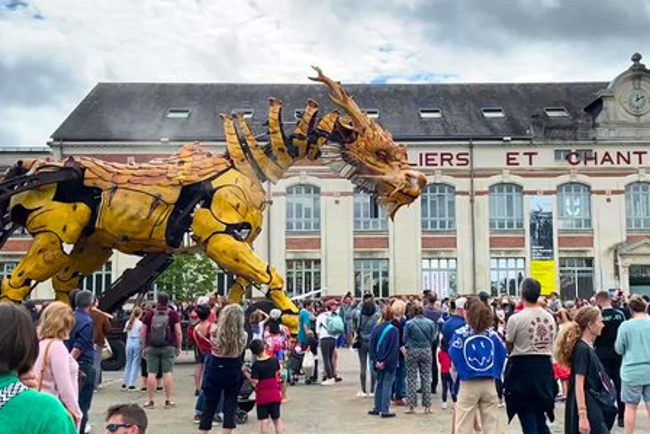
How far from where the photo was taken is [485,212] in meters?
34.1

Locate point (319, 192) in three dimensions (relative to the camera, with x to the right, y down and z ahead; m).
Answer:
(-0.23, -1.13, 34.55)

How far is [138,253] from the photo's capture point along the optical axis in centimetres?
1344

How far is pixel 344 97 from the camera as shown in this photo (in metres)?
12.7

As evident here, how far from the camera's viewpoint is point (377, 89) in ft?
128

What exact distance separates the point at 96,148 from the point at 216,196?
23746 millimetres

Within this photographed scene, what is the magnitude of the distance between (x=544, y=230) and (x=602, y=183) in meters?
3.38

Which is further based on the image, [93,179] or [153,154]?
[153,154]

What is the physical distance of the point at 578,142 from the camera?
3398 centimetres

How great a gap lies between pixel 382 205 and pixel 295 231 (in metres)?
21.5

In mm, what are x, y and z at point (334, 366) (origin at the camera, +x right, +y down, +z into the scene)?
(186, 2905, 14751)

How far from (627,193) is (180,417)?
28495 millimetres

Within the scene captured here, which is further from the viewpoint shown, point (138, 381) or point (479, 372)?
point (138, 381)

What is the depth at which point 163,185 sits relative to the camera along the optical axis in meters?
12.6

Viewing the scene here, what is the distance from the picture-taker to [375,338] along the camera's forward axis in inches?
428

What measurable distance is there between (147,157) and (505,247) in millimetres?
16545

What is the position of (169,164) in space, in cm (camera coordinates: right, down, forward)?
(-265, -89, 1298)

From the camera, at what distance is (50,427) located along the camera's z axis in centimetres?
265

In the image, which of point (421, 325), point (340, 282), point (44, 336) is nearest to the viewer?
point (44, 336)

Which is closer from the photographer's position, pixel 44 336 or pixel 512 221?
pixel 44 336

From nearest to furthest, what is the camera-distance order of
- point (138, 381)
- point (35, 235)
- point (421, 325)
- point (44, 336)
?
1. point (44, 336)
2. point (421, 325)
3. point (35, 235)
4. point (138, 381)

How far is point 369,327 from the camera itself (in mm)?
12639

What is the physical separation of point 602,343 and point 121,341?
10926mm
